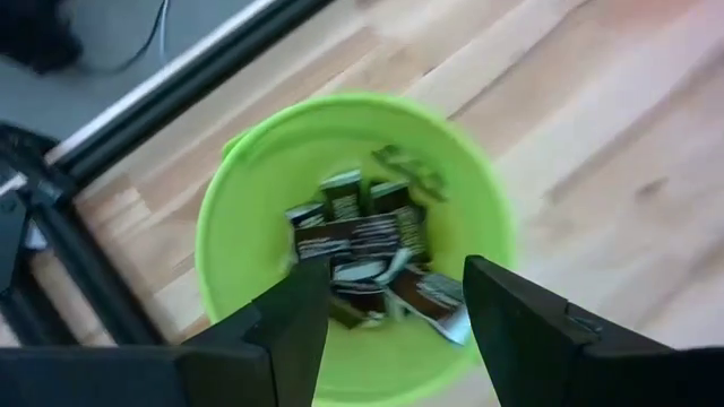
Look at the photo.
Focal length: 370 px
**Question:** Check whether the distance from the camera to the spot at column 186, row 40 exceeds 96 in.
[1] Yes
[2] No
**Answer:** 2

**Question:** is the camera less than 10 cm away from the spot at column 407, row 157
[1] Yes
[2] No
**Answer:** 2

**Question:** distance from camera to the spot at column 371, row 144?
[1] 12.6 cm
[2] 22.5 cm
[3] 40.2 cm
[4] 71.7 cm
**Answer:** 2

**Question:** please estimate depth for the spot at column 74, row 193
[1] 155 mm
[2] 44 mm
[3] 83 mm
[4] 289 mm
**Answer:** 4

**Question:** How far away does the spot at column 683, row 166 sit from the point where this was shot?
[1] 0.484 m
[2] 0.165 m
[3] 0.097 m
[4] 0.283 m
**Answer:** 4

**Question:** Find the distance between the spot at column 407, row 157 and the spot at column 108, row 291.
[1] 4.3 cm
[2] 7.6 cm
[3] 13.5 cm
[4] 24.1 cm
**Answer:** 4

